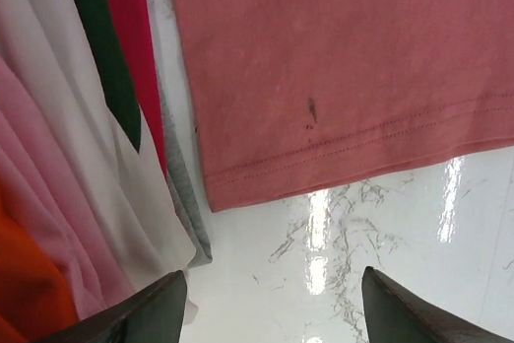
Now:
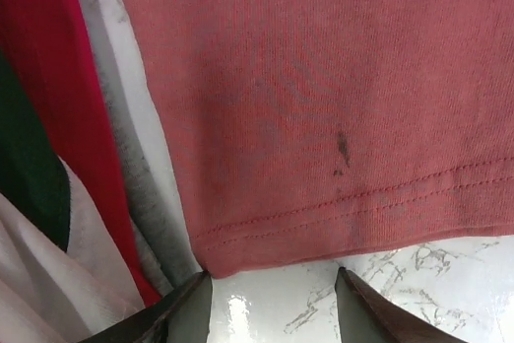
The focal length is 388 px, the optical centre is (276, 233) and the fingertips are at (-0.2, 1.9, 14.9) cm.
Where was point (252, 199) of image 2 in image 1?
[250, 147]
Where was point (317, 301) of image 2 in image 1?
[294, 232]
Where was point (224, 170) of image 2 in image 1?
[233, 124]
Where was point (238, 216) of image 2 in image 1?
[240, 160]
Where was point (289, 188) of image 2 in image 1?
[277, 139]
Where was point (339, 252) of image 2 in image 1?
[309, 188]
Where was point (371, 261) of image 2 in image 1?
[332, 196]
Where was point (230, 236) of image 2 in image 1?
[234, 176]
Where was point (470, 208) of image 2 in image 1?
[393, 151]
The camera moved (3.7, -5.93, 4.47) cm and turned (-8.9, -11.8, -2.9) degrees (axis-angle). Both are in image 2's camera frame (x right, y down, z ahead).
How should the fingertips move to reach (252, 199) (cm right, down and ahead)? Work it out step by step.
Match in image 1: (250, 147)
Lens distortion: small
With the camera's turn undone = (250, 147) rotated by (8.9, 11.8, 2.9) degrees = (337, 80)
Parallax in y = 80 - 199 = -119 px
Pixels from centre = 80 - 233 = -153 px
Depth = (focal length × move down - pixels from centre × move ahead) / parallax = (388 × (-5.93) - (-153) × 4.47) / (-119) = (-2300.84 - (-683.91)) / (-119) = -1616.93 / (-119) = 13.6 cm
Right of the camera = (x - centre x) × depth / focal length = (252 - 276) × 13.6 / 388 = -0.8 cm
Down from the camera = (y - centre y) × depth / focal length = (199 - 233) × 13.6 / 388 = -1.2 cm
Offset = (right, down, depth) - fingertips = (-0.8, -1.2, 13.6) - (-0.2, 1.9, 14.9) = (-0.6, -3.1, -1.3) cm
Between the fingers? no
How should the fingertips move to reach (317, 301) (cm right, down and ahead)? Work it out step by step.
Match in image 1: (294, 232)
Lens distortion: small
With the camera's turn undone = (294, 232) rotated by (8.9, 11.8, 2.9) degrees = (379, 173)
Parallax in y = 173 - 301 = -128 px
Pixels from centre = 173 - 233 = -60 px
Depth = (focal length × move down - pixels from centre × move ahead) / parallax = (388 × (-5.93) - (-60) × 4.47) / (-128) = (-2300.84 - (-268.2)) / (-128) = -2032.64 / (-128) = 15.9 cm
Right of the camera = (x - centre x) × depth / focal length = (317 - 276) × 15.9 / 388 = 1.7 cm
Down from the camera = (y - centre y) × depth / focal length = (301 - 233) × 15.9 / 388 = 2.8 cm
Offset = (right, down, depth) - fingertips = (1.7, 2.8, 15.9) - (-0.2, 1.9, 14.9) = (1.9, 0.9, 1.0) cm
Between the fingers? maybe
